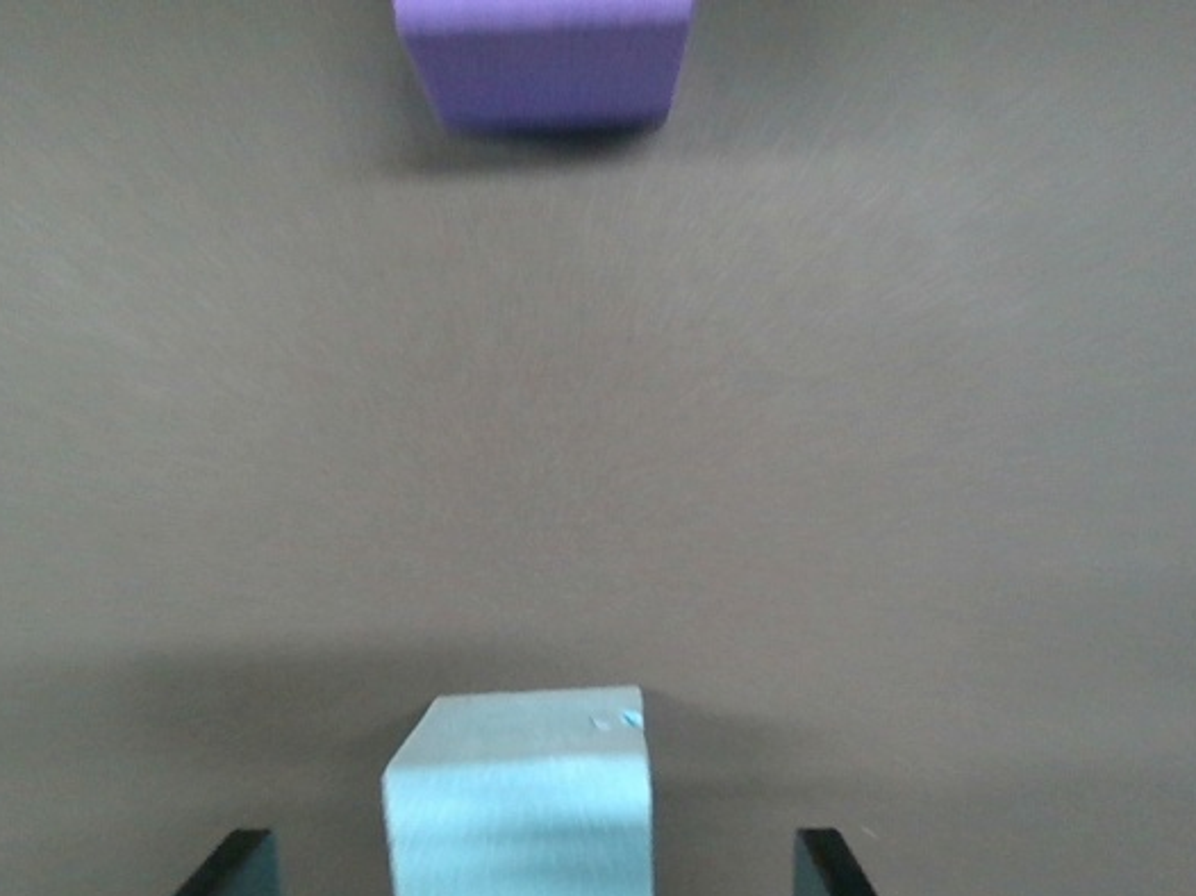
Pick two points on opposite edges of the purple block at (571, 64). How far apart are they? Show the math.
Physical size ≈ 6.1 cm
Endpoints: (414, 64), (678, 64)
Size in pixels = 678 - 414 = 264 px
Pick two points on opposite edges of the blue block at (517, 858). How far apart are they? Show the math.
Physical size ≈ 5.3 cm
Endpoints: (392, 865), (651, 851)
Size in pixels = √((651 - 392)² + (865 - 851)²) = 259 px
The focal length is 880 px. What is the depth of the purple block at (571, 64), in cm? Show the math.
Depth = focal length · physical size / size in pixels = 880 · 6.1 / 264 = 20.3 cm
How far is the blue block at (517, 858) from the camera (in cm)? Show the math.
Depth = focal length · physical size / size in pixels = 880 · 5.3 / 259 = 18.0 cm
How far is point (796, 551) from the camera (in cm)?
25.0
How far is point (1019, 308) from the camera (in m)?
0.242
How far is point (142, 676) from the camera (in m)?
0.255
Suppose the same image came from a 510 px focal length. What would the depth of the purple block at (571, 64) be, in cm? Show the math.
Depth = focal length · physical size / size in pixels = 510 · 6.1 / 264 = 11.8 cm
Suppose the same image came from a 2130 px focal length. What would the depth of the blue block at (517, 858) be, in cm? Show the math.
Depth = focal length · physical size / size in pixels = 2130 · 5.3 / 259 = 43.6 cm
